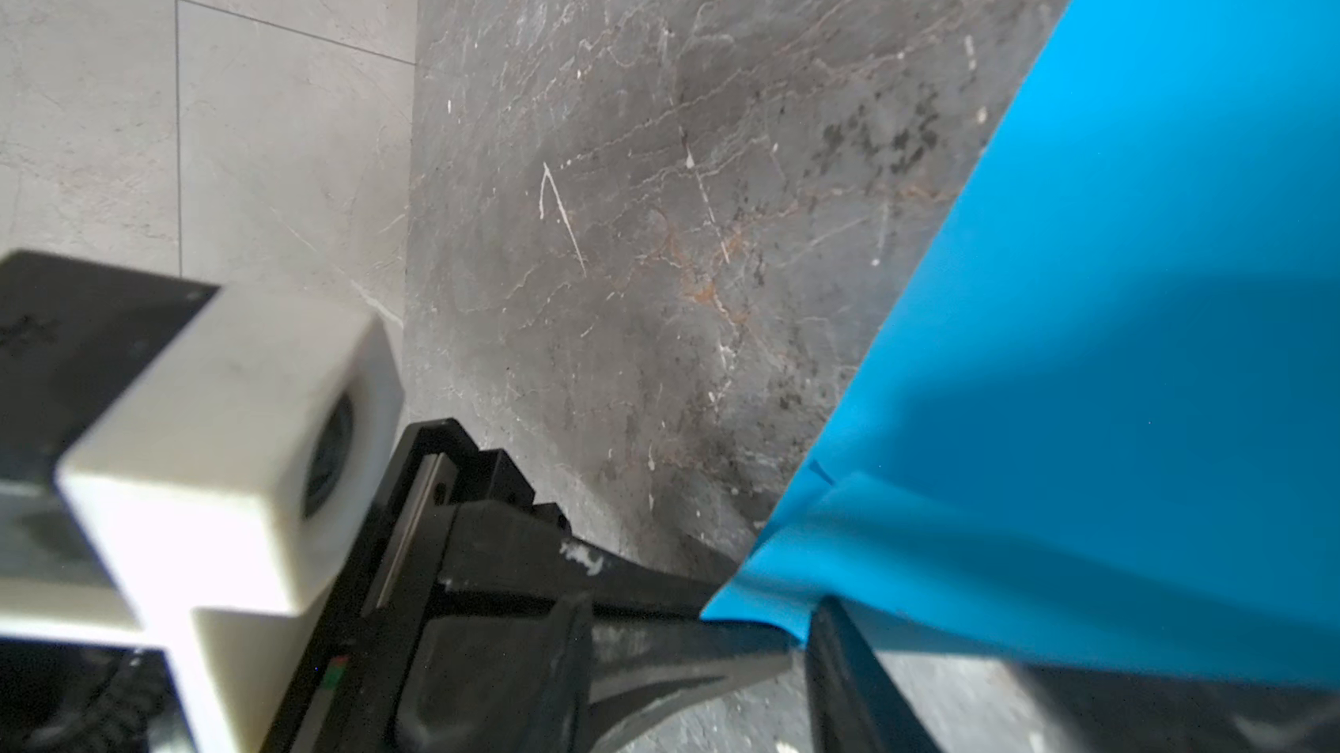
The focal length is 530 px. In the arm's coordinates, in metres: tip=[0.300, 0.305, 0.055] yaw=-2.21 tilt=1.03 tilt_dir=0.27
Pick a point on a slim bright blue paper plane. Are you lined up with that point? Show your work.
Slim bright blue paper plane: at (1271, 199)
Going straight down, the gripper lands at: (841, 565)
Offset right in the picture ≈ 0.071 m
Offset up in the picture ≈ 0.062 m
Picture right, in the arm's axes = (cos(yaw), sin(yaw)) = (cos(-2.21), sin(-2.21)) = (-0.597, -0.803)
Picture up, in the arm's axes = (-sin(yaw), cos(yaw)) = (0.803, -0.597)
Move = offset right × picture right + offset up × picture up = 0.071 × (-0.597, -0.803) + 0.062 × (0.803, -0.597) = (0.007, -0.094) m
Target = tip + move = (0.300, 0.305) + (0.007, -0.094) = (0.307, 0.211) m
Distance to move = √(0.007² + (-0.094)²) = 0.094 m
Lined up (within 0.02 m)? 0.094 ≥ 0.02, so no
